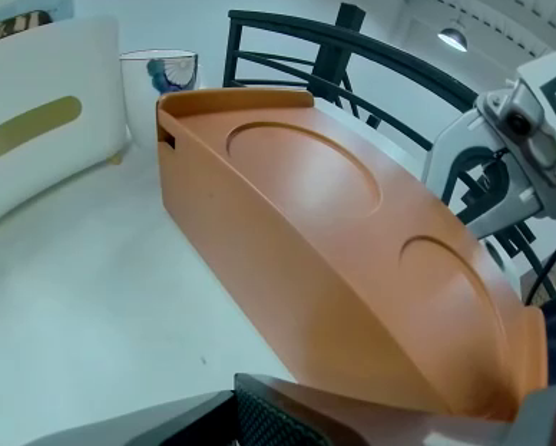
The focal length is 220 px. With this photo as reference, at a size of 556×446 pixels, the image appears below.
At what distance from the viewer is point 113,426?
0.122 ft

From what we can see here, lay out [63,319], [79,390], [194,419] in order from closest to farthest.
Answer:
[194,419] → [79,390] → [63,319]

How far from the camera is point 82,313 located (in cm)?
11.9

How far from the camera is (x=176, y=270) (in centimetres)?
17.2

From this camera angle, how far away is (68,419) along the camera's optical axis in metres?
0.07

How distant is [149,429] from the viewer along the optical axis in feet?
0.14

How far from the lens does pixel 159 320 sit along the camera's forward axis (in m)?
0.14

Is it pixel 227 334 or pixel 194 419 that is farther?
pixel 227 334

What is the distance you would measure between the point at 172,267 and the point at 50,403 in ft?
0.51

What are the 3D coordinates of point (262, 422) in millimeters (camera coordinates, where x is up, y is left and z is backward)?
(-77, 2, -62)

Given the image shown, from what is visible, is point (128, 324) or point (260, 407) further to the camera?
point (128, 324)

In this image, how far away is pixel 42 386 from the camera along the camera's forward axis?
0.07 meters

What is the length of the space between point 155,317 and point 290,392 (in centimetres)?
12.3

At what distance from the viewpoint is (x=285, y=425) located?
0.05 metres

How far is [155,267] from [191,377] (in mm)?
101

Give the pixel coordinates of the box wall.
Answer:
(336, 227)

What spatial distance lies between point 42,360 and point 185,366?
0.407 ft

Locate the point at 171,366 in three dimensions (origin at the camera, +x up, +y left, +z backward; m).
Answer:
(-0.104, 0.075, -0.121)
